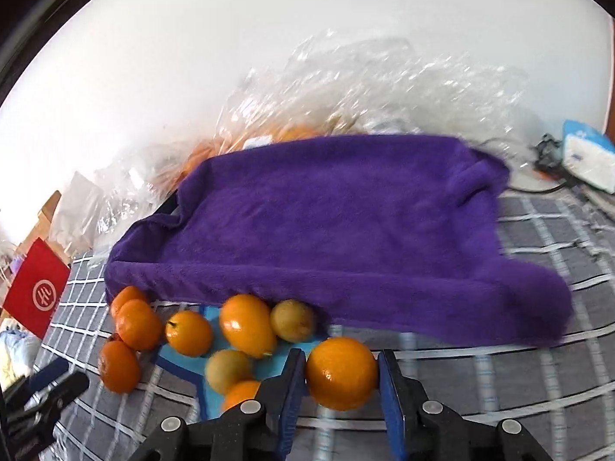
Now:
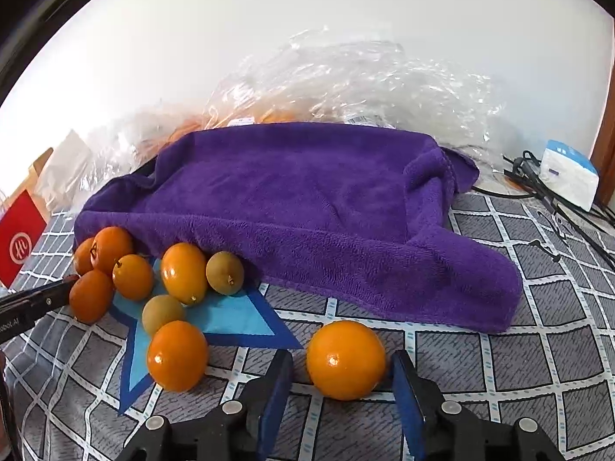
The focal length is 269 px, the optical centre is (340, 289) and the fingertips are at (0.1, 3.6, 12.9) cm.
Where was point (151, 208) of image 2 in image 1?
[184, 249]
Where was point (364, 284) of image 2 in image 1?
[438, 318]
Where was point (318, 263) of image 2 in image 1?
[392, 304]
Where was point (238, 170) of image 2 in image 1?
[269, 197]
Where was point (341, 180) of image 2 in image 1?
[382, 198]
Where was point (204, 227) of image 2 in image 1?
[264, 277]
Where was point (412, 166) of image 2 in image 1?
[458, 183]
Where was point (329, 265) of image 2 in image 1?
[404, 304]
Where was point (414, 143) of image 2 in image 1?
[445, 148]
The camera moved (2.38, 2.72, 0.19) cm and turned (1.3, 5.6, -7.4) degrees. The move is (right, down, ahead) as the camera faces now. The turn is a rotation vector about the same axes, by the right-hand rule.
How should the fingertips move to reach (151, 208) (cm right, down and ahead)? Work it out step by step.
Same point in image 1: (184, 249)
Lens distortion: too large to triangulate
Depth: about 21.9 cm
Right of the camera: about -19.7 cm
Down from the camera: about -8.4 cm
Offset = (right, down, depth) - fingertips = (-19.7, -8.4, 21.9) - (0.1, 3.6, 12.9) = (-19.8, -12.0, 9.0) cm
Between the fingers? no
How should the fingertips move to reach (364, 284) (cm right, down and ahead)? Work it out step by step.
Same point in image 1: (438, 318)
Lens distortion: small
With the camera's turn undone = (438, 318) rotated by (-1.3, -5.6, 7.4) degrees = (405, 334)
Disparity in y = 334 - 284 = 50 px
Pixels from centre = 334 - 289 = 45 px
Depth = (focal length * move down - pixels from centre * move ahead) / disparity = (269 * 2.72 - 45 * 0.19) / 50 = (731.68 - 8.55) / 50 = 723.13 / 50 = 14.5 cm
Right of the camera = (x - centre x) * depth / focal length = (364 - 340) * 14.5 / 269 = 1.3 cm
Down from the camera = (y - centre y) * depth / focal length = (284 - 289) * 14.5 / 269 = -0.3 cm
Offset = (right, down, depth) - fingertips = (1.3, -0.3, 14.5) - (0.1, 3.6, 12.9) = (1.2, -3.9, 1.6) cm
Between the fingers? no
